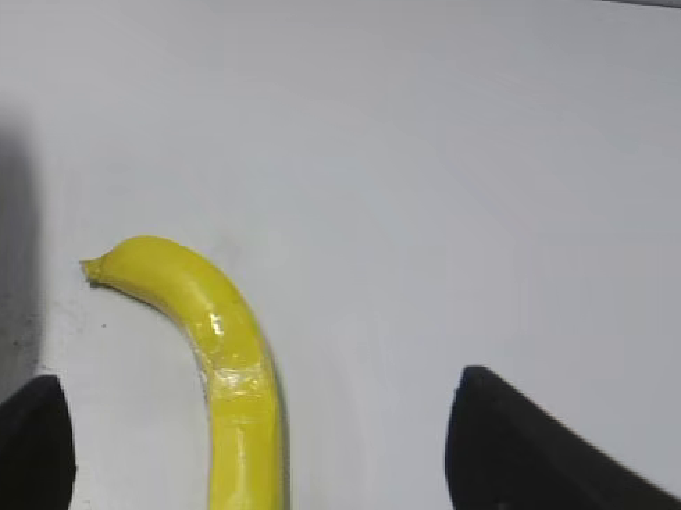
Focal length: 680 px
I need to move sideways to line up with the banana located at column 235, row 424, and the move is 10 millimetres left.
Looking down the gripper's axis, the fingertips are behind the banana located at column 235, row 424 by 145 millimetres.
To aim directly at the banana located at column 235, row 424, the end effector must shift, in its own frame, down.
